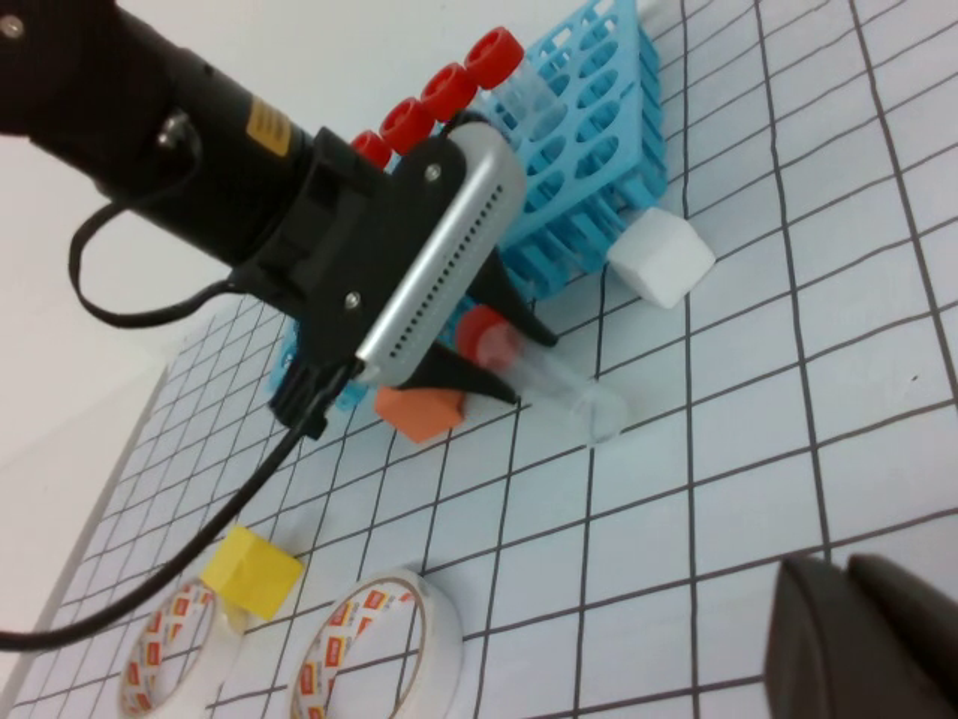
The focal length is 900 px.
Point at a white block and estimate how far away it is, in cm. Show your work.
Location: (662, 259)
Opposite edges: (629, 225), (691, 288)
Apparent size = sqrt((691 - 629)^2 + (288 - 225)^2) = 88 px
Physical size ≈ 4.0 cm
Depth = focal length * physical size / apparent size = 900 * 4.0 / 88 = 40.9 cm
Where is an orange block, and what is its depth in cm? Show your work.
Location: (421, 409)
Opposite edges: (379, 415), (463, 415)
Apparent size = 463 - 379 = 84 px
Physical size ≈ 4.3 cm
Depth = focal length * physical size / apparent size = 900 * 4.3 / 84 = 46.1 cm
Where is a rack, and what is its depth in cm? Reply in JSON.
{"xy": [599, 135], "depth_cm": 43.7}
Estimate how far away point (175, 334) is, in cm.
91.2
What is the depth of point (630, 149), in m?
0.405
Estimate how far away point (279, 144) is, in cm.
27.8
